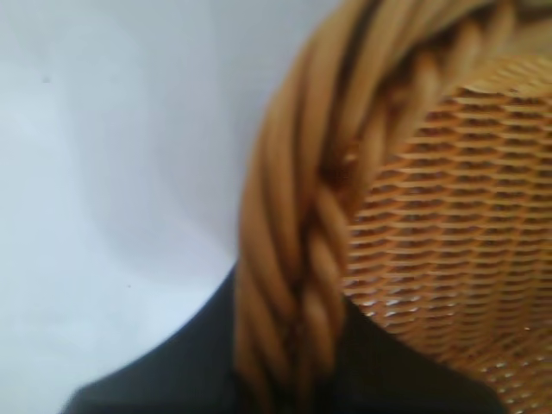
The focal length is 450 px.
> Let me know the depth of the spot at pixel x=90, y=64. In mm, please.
The range from the camera to the spot at pixel x=90, y=64 is 150mm.
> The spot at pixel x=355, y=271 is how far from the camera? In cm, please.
The z-distance from the camera to the spot at pixel x=355, y=271 is 16.0cm.
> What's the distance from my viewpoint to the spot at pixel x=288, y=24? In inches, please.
From the viewpoint of this photo, the spot at pixel x=288, y=24 is 6.4in away.
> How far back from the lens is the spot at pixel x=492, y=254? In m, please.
The depth of the spot at pixel x=492, y=254 is 0.170m.
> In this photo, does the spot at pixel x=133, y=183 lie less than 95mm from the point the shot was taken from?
no
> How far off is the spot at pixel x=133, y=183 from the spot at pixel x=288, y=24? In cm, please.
As the crow flies, the spot at pixel x=288, y=24 to the spot at pixel x=133, y=183 is 8.2cm.
